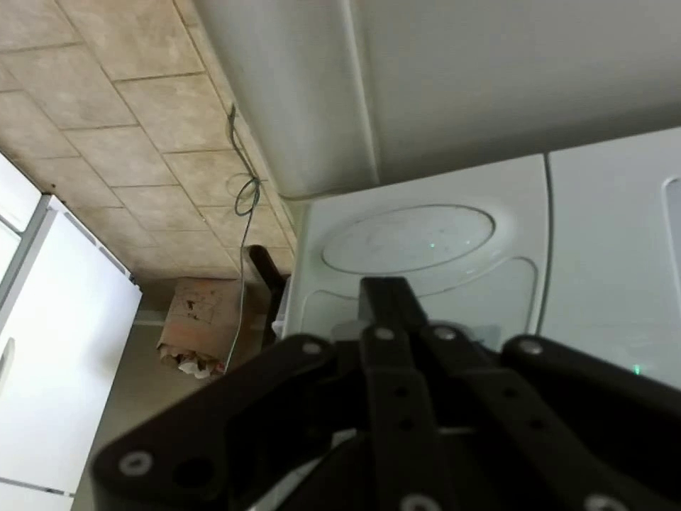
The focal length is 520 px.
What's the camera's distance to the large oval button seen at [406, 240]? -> around 189 mm
